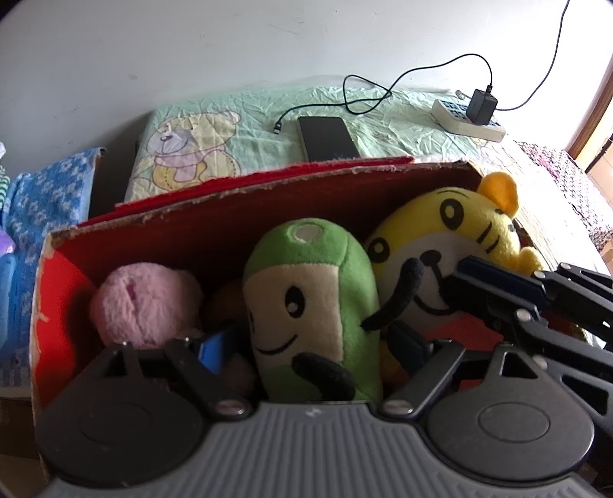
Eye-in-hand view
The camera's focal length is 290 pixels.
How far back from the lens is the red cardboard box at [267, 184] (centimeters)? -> ~14.8cm.
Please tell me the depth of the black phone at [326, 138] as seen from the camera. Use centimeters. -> ~38.1cm.
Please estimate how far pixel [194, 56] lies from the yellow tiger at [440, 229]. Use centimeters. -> ~49.9cm.
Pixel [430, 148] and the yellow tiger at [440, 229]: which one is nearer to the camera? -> The yellow tiger at [440, 229].
